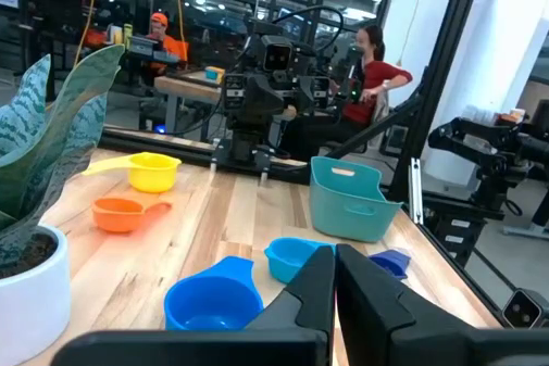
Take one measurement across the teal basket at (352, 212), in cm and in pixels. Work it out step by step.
Real size: about 14.0 cm
Edge pixels: (309, 193), (398, 209)
Size in the image = sqrt((398 - 309)^2 + (209 - 193)^2) = 90 px
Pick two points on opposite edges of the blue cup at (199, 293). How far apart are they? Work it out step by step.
Real size: about 7.7 cm
Edge pixels: (167, 295), (258, 292)
Size in the image = sqrt((258 - 167)^2 + (295 - 292)^2) = 91 px
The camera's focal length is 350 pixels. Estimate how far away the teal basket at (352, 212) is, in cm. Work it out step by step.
Depth = focal length * real size / size in the image = 350 * 14.0 / 90 = 54.4 cm
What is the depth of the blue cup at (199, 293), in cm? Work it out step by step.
Depth = focal length * real size / size in the image = 350 * 7.7 / 91 = 29.6 cm
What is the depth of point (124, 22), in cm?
354.6
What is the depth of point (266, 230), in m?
0.534
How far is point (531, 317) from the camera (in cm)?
40.5
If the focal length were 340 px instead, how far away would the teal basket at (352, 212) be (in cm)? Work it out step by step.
Depth = focal length * real size / size in the image = 340 * 14.0 / 90 = 52.9 cm
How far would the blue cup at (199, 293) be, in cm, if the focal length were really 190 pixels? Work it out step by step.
Depth = focal length * real size / size in the image = 190 * 7.7 / 91 = 16.1 cm
